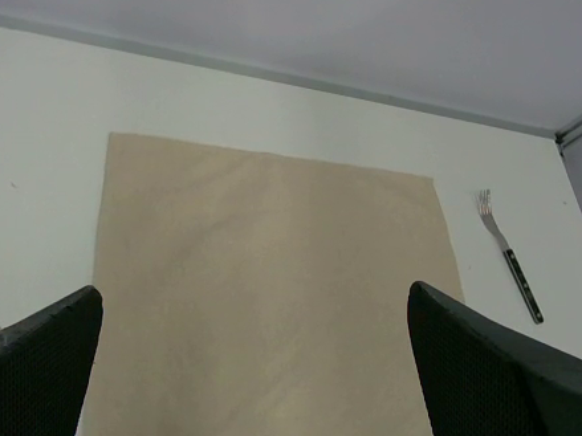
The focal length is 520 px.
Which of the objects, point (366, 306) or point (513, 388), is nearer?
point (513, 388)

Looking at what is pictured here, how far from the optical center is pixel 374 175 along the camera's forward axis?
78.1 cm

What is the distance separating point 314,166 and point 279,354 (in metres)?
0.276

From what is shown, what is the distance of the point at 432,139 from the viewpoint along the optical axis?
872 mm

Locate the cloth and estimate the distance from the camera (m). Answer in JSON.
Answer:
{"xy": [275, 282], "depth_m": 0.635}

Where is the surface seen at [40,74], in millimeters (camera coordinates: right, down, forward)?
(-314, -180, 628)

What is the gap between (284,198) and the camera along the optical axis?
0.696 meters

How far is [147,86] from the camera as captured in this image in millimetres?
687

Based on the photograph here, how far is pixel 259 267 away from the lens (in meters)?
0.636

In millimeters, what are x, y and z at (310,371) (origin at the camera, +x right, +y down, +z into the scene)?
(22, 178, 604)

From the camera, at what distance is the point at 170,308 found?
56.9 centimetres

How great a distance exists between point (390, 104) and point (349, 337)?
16.36 inches

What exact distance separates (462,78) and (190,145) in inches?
18.76

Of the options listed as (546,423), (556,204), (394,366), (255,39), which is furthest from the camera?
(556,204)

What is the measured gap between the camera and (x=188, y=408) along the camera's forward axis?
1.742 ft

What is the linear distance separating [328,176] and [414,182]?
15.1cm

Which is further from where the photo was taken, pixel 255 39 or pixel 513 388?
pixel 255 39

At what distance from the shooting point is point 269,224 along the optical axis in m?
0.668
